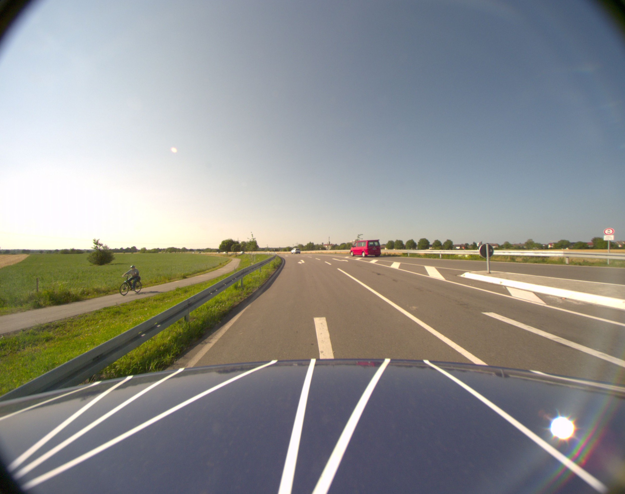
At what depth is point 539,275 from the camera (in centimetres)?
957

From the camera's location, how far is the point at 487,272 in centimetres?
1105

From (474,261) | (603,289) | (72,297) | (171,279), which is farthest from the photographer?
(171,279)

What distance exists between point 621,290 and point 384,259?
50.8 feet

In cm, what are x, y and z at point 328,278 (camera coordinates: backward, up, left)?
(-1098, -146, -75)

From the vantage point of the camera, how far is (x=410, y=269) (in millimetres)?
13468

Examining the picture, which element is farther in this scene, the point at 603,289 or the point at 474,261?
the point at 474,261

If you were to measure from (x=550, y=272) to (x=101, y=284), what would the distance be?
1082 inches

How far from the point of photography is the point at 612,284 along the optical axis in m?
7.36

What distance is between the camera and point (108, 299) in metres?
12.2

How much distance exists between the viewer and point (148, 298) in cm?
1158

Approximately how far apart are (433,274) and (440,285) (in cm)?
286

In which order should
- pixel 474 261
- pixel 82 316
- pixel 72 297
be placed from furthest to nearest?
pixel 474 261
pixel 72 297
pixel 82 316

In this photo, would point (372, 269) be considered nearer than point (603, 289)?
No

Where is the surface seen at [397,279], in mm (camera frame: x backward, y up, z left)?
(-10031, -1375, -3836)

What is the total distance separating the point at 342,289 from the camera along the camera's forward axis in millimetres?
8439

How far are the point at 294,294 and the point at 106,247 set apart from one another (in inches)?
2785

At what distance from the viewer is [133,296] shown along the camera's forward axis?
12971mm

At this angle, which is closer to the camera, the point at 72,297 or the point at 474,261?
the point at 72,297

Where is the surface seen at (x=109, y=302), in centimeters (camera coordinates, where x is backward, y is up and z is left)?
(-1123, -268, 1043)

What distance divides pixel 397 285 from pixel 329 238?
172ft

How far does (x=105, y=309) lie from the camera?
9.32m

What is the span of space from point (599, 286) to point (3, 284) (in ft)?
122
